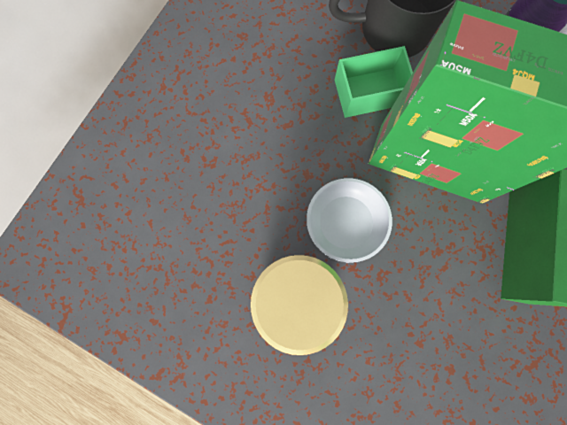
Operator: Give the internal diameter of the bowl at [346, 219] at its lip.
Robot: 8.0 centimetres
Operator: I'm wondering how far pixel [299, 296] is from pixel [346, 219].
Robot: 14.1 centimetres
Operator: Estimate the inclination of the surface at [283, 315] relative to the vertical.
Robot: 90 degrees
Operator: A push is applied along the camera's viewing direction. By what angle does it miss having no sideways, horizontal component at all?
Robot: 11 degrees
